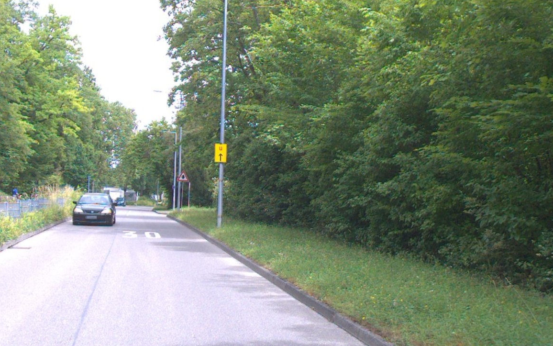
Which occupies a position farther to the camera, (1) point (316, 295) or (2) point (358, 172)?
(2) point (358, 172)

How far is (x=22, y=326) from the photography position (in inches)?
332

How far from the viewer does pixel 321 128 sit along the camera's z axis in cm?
2012

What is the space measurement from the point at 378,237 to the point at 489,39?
6.40m

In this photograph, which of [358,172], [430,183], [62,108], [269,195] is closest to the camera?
[430,183]

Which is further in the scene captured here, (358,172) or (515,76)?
(358,172)

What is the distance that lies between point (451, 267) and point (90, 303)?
19.4 feet

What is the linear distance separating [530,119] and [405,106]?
475 centimetres

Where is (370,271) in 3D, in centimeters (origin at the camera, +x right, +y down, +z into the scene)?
(138, 137, 1141)

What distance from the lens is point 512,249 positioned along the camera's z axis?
38.0ft

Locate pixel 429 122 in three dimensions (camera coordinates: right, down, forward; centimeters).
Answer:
(320, -101, 1642)

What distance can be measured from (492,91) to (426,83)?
1.75m

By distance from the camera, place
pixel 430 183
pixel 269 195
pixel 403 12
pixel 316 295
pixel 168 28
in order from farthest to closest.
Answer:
pixel 168 28
pixel 269 195
pixel 403 12
pixel 430 183
pixel 316 295

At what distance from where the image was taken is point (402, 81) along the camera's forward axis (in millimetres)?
14317

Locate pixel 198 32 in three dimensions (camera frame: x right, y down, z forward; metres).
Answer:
(-3.34, -5.71, 32.97)

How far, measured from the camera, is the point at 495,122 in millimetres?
10828

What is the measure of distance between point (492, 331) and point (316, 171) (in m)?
14.9

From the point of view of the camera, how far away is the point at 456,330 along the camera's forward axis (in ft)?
23.4

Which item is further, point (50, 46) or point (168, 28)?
point (50, 46)

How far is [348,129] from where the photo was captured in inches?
712

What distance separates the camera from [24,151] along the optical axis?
176 ft

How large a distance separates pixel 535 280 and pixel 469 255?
70.7 inches

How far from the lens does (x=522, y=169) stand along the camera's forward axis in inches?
524
